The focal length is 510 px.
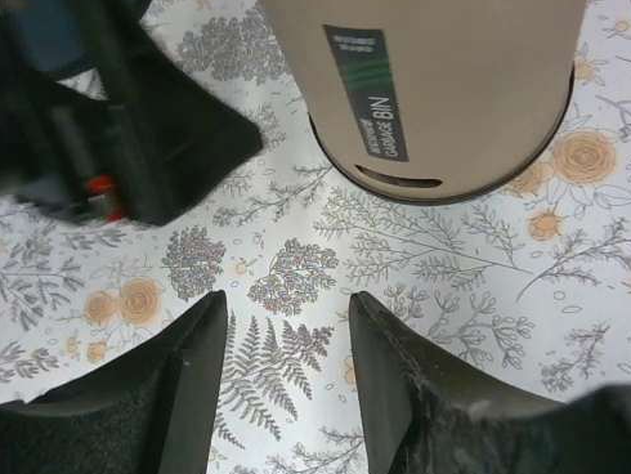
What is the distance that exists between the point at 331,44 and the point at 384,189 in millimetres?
164

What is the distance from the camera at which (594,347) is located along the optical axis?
1.070 feet

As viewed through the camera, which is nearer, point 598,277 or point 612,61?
point 598,277

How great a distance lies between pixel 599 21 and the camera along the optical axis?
37.8 centimetres

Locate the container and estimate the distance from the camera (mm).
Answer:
(428, 43), 211 mm

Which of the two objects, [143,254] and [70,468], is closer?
[70,468]

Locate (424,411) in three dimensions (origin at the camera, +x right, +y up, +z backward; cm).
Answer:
(1.5, -2.4, -7.1)

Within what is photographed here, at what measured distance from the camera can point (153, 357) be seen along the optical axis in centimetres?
9.4

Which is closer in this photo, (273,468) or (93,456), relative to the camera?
(93,456)

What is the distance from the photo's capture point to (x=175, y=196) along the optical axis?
0.200 metres

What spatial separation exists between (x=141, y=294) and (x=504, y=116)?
31.3 cm

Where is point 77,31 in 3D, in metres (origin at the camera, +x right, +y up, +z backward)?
(-0.080, 0.070, -0.166)

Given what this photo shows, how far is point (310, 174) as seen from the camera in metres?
0.409

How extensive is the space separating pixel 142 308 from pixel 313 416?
0.563 ft

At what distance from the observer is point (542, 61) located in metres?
0.249

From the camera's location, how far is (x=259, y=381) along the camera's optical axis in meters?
0.378

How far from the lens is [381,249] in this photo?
1.241ft

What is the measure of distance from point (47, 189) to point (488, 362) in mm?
284
